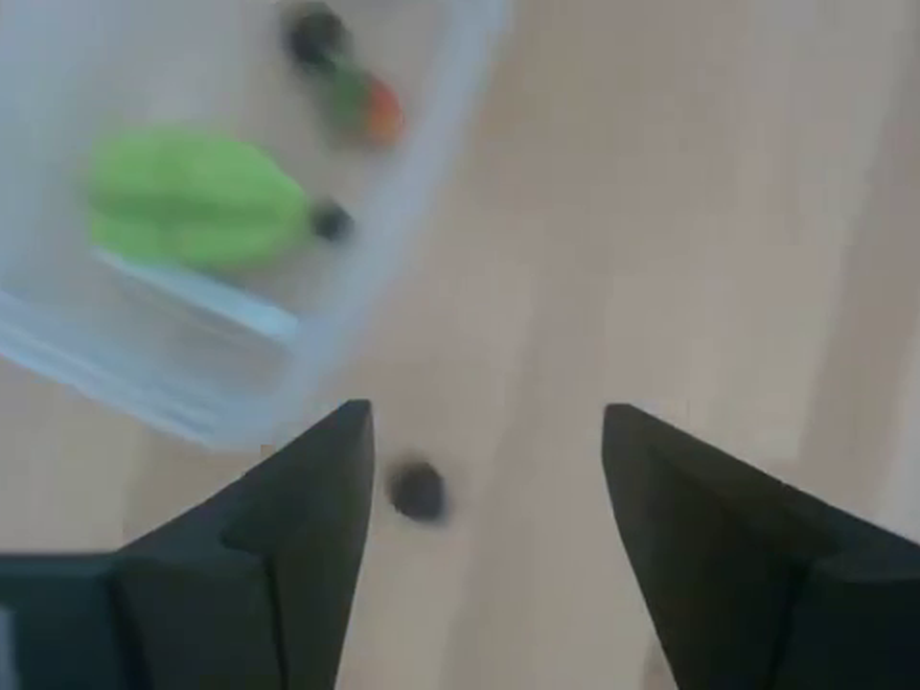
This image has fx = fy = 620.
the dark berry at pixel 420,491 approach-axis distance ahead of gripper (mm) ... 127
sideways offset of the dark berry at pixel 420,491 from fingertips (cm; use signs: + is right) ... -1.4
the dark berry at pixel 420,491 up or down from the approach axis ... down
